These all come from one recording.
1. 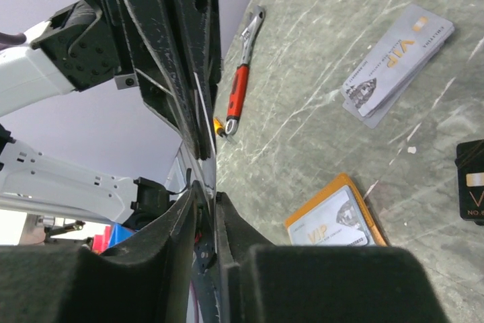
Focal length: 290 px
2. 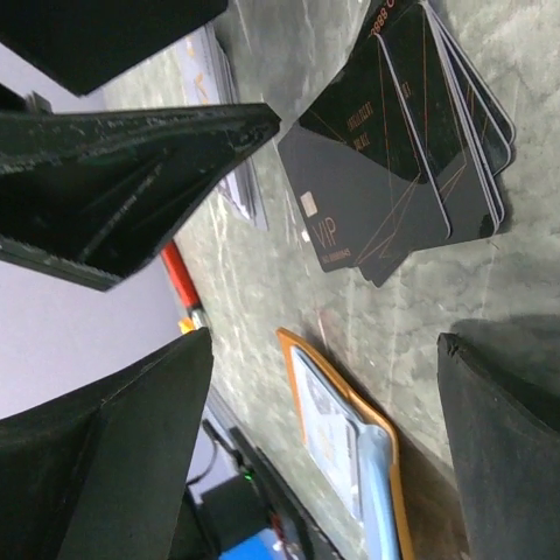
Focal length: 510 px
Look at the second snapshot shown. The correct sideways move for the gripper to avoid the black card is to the left.
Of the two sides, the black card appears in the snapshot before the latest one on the right.
